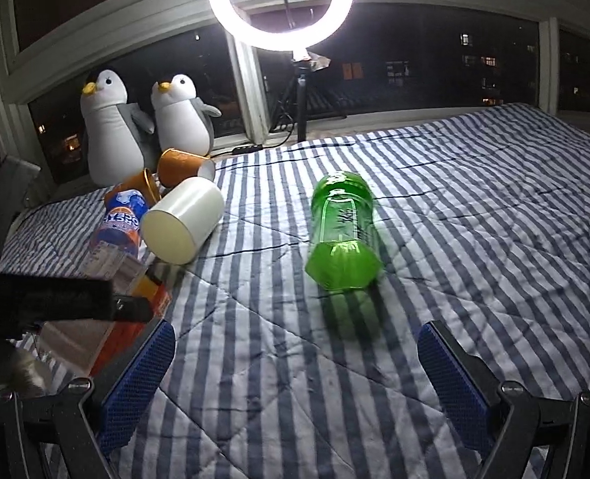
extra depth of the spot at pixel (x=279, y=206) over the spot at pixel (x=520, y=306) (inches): 7.9
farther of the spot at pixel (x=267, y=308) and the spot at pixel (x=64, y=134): spot at pixel (x=64, y=134)
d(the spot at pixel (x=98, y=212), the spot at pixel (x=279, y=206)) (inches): 14.6
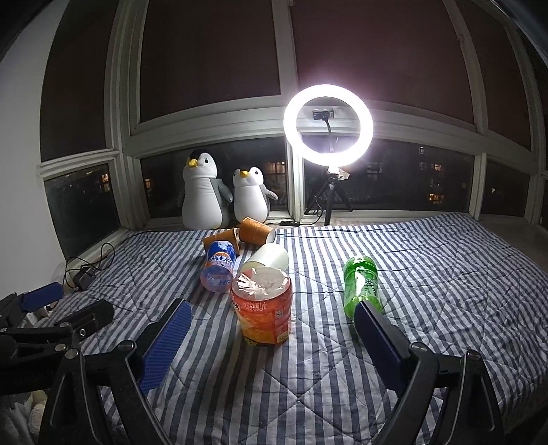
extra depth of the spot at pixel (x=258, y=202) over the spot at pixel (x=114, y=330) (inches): 17.0
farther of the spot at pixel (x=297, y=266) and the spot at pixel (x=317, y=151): spot at pixel (x=317, y=151)
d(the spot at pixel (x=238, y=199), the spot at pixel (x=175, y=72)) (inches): 22.7
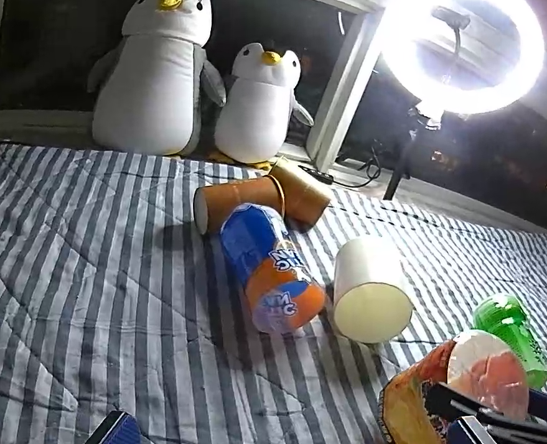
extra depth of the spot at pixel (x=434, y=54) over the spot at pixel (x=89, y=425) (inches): 15.7
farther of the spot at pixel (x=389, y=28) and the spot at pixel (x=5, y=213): spot at pixel (x=389, y=28)
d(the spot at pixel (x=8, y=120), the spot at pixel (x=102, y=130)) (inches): 9.7
